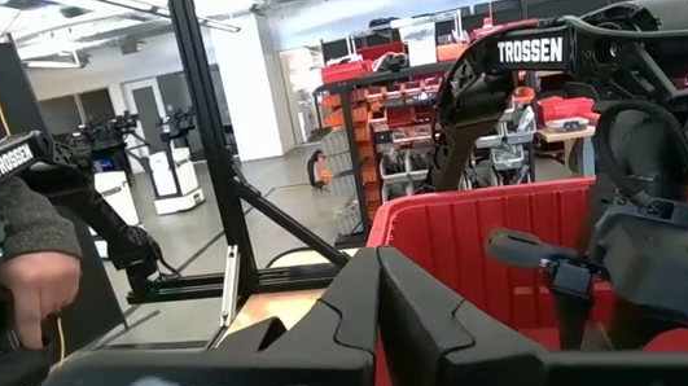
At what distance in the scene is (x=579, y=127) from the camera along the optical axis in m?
2.103

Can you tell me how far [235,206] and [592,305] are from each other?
0.613 m

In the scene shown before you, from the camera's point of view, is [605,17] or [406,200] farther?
[406,200]

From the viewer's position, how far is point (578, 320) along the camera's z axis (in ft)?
1.025

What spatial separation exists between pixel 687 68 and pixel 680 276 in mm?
130

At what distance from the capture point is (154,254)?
0.879m

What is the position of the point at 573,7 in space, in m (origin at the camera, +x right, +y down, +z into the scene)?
(2.257, -1.833, 4.148)

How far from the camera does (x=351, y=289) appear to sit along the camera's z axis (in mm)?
77

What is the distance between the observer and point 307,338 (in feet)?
0.197

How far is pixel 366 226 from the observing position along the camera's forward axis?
9.045 ft

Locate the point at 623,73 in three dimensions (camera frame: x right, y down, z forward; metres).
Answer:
(0.180, -0.077, 0.272)

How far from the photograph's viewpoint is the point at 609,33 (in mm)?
271

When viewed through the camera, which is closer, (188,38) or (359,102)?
(188,38)

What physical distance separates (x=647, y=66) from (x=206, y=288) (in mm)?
827

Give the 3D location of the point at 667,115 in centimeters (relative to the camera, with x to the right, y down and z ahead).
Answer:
(19.6, -4.7, 25.6)

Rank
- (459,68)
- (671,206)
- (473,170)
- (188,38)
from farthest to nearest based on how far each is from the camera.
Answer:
(473,170)
(188,38)
(459,68)
(671,206)

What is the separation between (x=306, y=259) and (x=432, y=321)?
2.781ft

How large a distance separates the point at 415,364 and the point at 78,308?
2937 millimetres

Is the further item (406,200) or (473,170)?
(473,170)

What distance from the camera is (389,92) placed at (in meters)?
2.475

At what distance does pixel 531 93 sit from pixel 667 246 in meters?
2.141

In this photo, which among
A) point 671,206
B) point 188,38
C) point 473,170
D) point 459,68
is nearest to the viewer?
point 671,206

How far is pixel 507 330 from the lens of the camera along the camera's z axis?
0.063 meters
